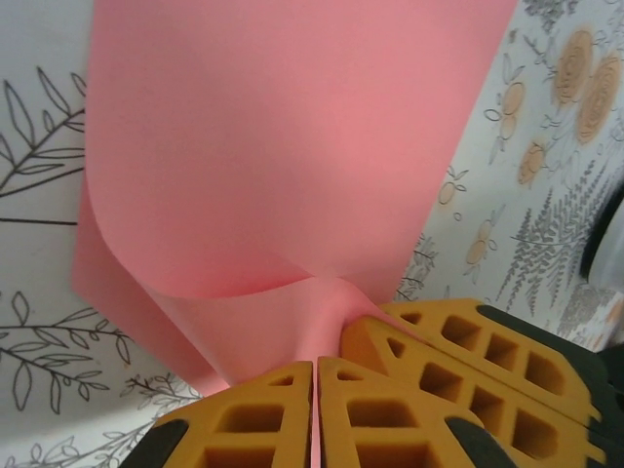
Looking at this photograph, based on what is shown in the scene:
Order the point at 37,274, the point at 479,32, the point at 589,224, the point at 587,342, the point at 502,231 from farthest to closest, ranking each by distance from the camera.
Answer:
the point at 587,342
the point at 589,224
the point at 502,231
the point at 479,32
the point at 37,274

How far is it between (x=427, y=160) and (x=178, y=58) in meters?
0.079

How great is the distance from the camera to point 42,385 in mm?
73

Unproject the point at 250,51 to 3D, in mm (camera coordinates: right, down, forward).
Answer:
(-11, -35, 73)

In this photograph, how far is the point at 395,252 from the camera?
0.125m

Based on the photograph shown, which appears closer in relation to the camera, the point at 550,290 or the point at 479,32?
the point at 479,32

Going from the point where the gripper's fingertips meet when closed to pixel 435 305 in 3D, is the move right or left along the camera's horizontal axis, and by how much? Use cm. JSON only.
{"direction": "right", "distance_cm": 3.7}

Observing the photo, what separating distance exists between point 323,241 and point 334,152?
2.4 cm

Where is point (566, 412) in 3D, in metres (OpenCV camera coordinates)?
(0.065, 0.045, 0.096)

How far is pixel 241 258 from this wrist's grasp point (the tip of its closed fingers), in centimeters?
3.4

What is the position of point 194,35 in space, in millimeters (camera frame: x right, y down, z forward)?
(-20, -35, 66)

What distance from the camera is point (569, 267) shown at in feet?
0.818

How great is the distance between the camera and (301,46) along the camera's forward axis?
0.259 ft

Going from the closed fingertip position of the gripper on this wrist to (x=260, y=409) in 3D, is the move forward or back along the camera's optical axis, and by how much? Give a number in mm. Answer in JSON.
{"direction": "back", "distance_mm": 21}

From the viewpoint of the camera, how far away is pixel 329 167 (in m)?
0.095

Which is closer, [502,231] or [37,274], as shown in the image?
[37,274]

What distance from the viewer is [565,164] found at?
0.603 feet

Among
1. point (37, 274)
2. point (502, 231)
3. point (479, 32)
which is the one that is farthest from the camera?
point (502, 231)

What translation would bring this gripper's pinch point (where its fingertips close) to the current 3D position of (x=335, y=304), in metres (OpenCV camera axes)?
(0.006, -0.014, 0.018)

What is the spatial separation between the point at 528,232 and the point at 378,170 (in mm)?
121

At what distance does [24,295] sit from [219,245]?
0.036 metres

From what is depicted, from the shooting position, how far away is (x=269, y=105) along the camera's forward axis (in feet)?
0.262

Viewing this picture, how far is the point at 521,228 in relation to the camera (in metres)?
0.180

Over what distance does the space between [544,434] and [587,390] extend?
0.067 ft

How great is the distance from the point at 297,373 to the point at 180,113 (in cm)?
5.7

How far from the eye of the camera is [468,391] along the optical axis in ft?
0.318
